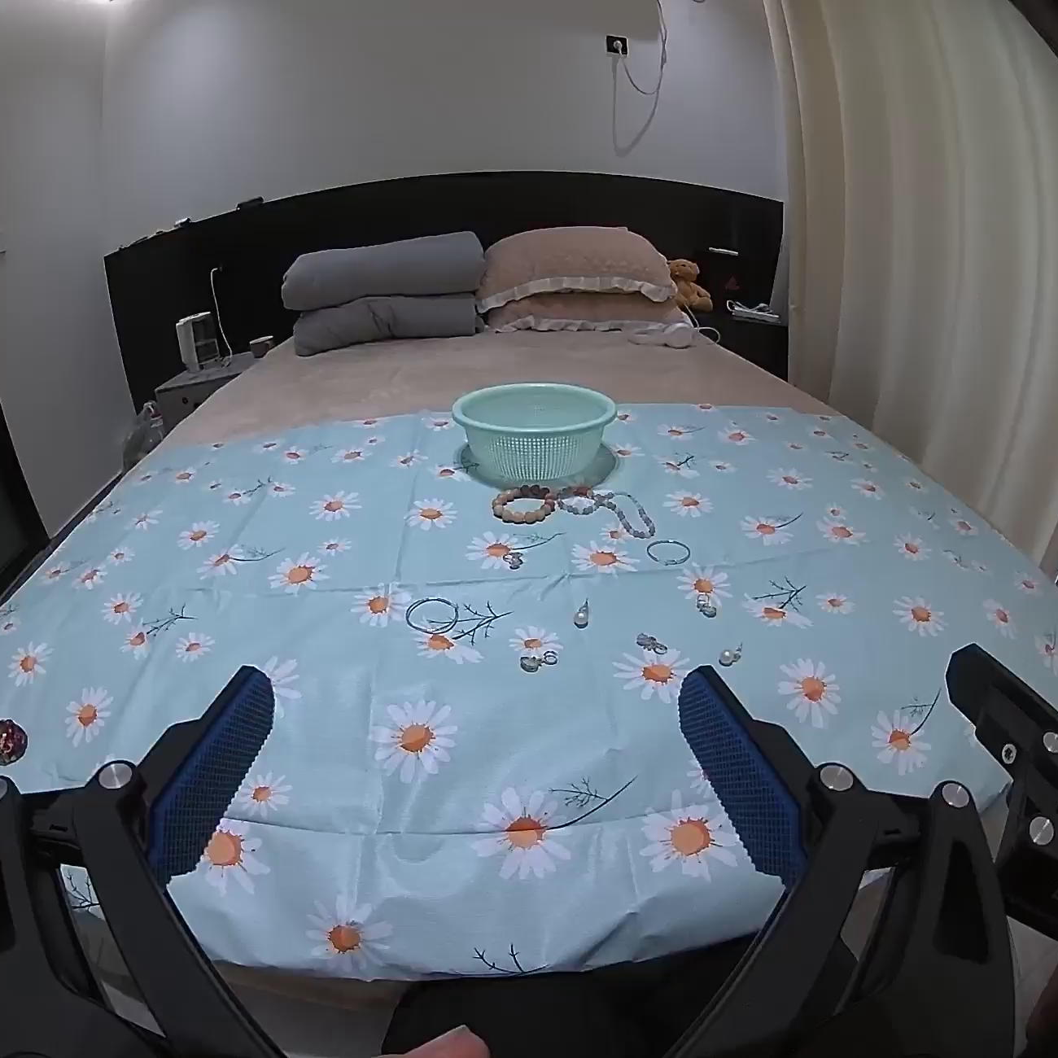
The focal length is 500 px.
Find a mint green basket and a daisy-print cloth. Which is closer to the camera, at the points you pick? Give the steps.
Mint green basket: at (535, 430), depth ≈ 54.1 cm
Daisy-print cloth: at (393, 587), depth ≈ 45.7 cm
Comparison: 45.7 < 54.1
Answer: daisy-print cloth
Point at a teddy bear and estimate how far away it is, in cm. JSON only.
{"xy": [688, 283], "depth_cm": 169.2}
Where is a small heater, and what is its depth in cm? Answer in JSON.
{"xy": [195, 343], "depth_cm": 160.4}
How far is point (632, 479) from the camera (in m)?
0.61
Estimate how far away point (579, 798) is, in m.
0.28
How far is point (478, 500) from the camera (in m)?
0.58
